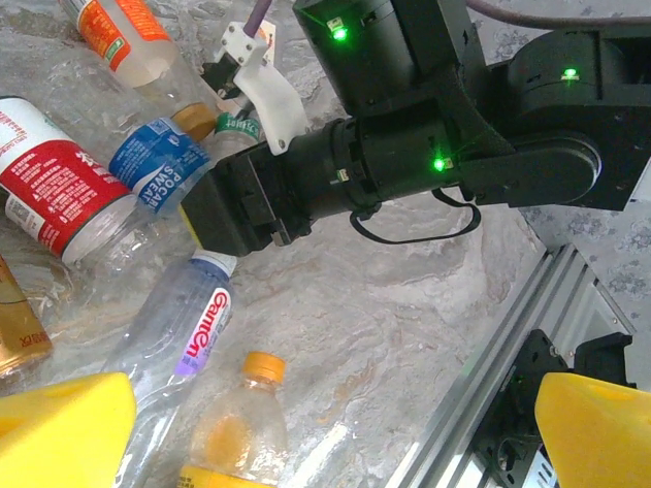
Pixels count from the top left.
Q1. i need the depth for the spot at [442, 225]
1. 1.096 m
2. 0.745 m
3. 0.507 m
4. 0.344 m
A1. 3.

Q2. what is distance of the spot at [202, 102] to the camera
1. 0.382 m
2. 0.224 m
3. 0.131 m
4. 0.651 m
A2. 1.

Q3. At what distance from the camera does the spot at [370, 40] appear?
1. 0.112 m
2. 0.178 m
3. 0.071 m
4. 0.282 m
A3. 2.

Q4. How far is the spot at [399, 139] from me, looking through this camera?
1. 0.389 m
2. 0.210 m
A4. 2.

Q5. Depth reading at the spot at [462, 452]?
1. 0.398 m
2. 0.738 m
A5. 1.

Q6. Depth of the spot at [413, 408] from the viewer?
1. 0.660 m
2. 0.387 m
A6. 2.

